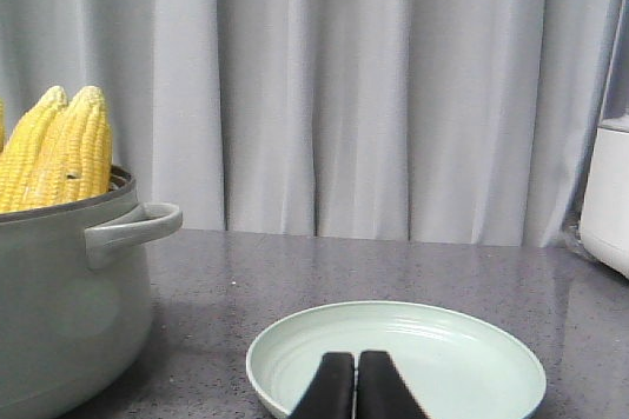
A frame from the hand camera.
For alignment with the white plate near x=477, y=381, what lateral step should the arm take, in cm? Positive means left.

-8.5

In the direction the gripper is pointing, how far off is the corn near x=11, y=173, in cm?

29.9

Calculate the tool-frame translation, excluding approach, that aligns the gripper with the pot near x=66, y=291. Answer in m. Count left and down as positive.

[0.157, 0.066]

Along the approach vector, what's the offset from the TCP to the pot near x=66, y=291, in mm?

192

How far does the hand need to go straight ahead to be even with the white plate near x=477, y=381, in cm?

24.3

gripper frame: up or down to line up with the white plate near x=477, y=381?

down

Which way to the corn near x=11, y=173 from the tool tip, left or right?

left

